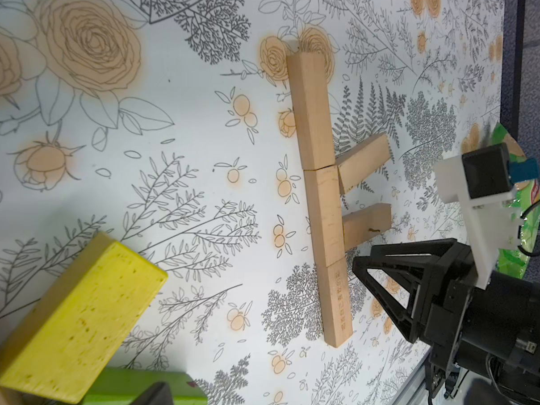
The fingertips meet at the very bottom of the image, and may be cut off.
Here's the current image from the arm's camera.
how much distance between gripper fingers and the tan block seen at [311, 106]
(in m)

0.176

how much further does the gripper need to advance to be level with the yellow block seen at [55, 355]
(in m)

0.020

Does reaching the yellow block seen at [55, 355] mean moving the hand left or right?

left

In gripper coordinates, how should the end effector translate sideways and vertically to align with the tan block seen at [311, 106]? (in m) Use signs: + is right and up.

[-0.002, 0.061]

